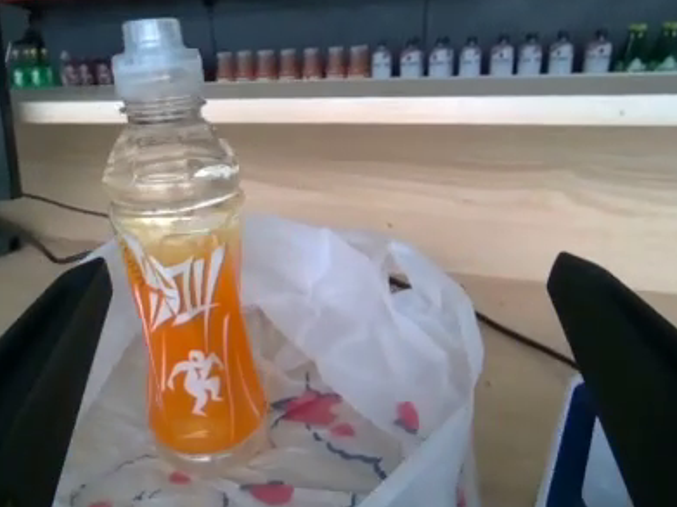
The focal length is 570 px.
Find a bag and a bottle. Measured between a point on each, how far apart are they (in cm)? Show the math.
Bag: at (381, 452), depth ~ 33.7 cm
Bottle: at (174, 170), depth ~ 25.8 cm
Offset across the image ~ 18.2 cm
Depth offset = 33.7 - 25.8 = 7.9 cm
Total distance = sqrt(offset across the image**2 + depth offset**2) = sqrt(18.2**2 + 7.9**2) = 19.8 cm
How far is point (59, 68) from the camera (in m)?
2.04
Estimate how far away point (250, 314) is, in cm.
41.5
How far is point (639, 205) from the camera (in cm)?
47.8
